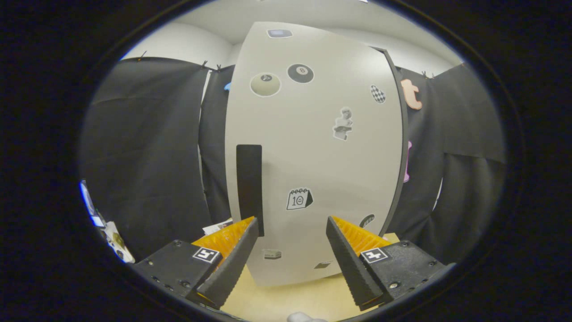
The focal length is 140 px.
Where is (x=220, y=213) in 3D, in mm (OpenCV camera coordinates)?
(-510, 426, 896)

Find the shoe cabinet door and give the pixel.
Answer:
(313, 147)

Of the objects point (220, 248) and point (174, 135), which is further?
point (174, 135)

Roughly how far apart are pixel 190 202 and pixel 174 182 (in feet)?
0.66

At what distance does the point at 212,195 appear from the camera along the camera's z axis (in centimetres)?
89.1

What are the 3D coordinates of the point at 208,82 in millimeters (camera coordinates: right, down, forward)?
(-631, -708, 792)

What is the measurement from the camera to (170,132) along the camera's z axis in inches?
25.10

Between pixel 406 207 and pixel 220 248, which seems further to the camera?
pixel 406 207

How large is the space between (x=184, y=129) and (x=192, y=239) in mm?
925

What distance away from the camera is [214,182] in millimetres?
873

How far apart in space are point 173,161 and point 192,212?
0.43m

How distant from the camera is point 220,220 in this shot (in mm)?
902

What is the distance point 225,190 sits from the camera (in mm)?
862

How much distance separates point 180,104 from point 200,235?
1088 millimetres

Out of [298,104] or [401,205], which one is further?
[401,205]

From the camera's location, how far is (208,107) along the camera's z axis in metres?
0.80

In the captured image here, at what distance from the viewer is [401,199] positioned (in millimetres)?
704

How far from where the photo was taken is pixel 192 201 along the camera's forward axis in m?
0.79
